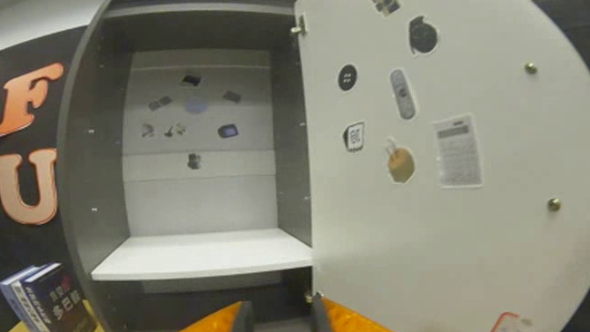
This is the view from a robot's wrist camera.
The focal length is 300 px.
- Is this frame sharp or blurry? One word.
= Blurry
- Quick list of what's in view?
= Open cabinet, shelf, stickers, books, wall letters, orange gripper tips
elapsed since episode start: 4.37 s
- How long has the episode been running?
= 4.37 s
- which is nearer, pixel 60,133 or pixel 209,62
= pixel 60,133
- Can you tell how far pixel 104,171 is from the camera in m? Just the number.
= 0.49
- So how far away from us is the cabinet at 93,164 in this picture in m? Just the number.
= 0.43
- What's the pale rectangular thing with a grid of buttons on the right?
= It looks like a picture or sticker of a calculator.
